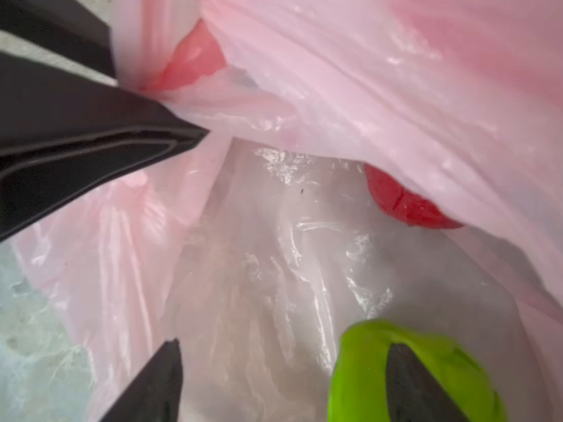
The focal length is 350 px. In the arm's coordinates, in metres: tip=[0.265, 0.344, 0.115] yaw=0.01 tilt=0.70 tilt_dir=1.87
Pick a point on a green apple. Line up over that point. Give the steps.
Green apple: pixel (357, 385)
Where the gripper would land: (335, 302)
Offset right in the image: about 0.013 m
Offset up in the image: about -0.024 m
Image right, in the arm's axes = (cos(yaw), sin(yaw)) = (cos(0.01), sin(0.01)) = (1.000, 0.010)
Image up, in the arm's axes = (-sin(yaw), cos(yaw)) = (-0.010, 1.000)
Move = offset right * image right + offset up * image up = 0.013 * (1.000, 0.010) + (-0.024) * (-0.010, 1.000) = (0.013, -0.024) m
Target = tip + move = (0.265, 0.344) + (0.013, -0.024) = (0.278, 0.320) m
Distance to move = sqrt(0.013^2 + (-0.024)^2) = 0.027 m
Lined up already (within 0.02 m)? 0.027 >= 0.02, so no
